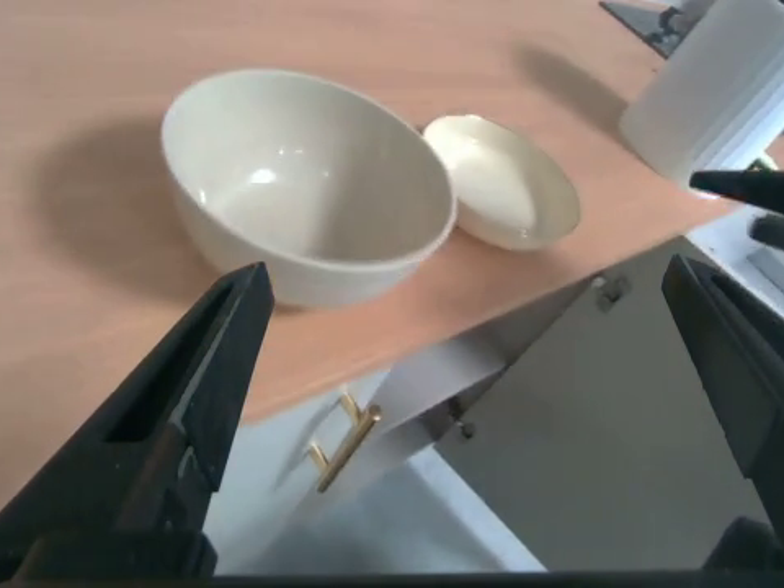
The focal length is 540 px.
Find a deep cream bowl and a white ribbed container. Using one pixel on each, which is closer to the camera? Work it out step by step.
Deep cream bowl: at (307, 185), depth ≈ 31.7 cm
White ribbed container: at (735, 82), depth ≈ 47.3 cm
Depths: 31.7 < 47.3
Closer to the camera: deep cream bowl
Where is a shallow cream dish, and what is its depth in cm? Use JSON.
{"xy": [507, 177], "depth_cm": 43.9}
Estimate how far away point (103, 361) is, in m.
0.23
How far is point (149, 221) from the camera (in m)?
0.28
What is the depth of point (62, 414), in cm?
20.9
